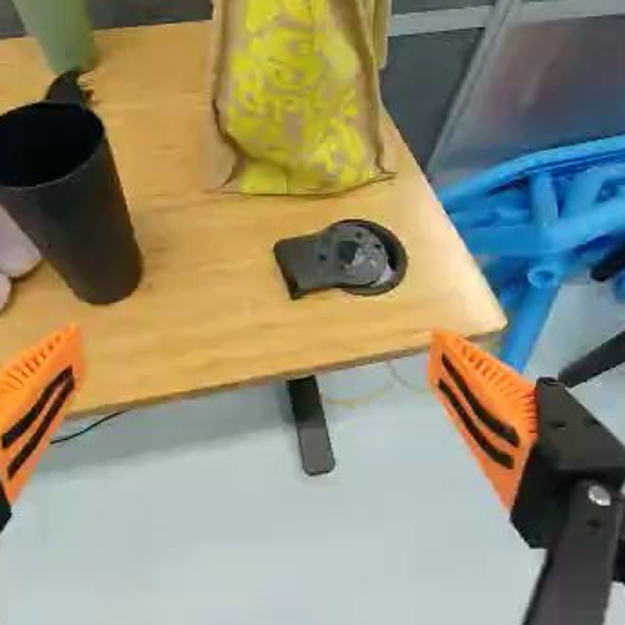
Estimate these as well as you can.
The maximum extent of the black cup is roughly 165 mm.
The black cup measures 77 mm across.
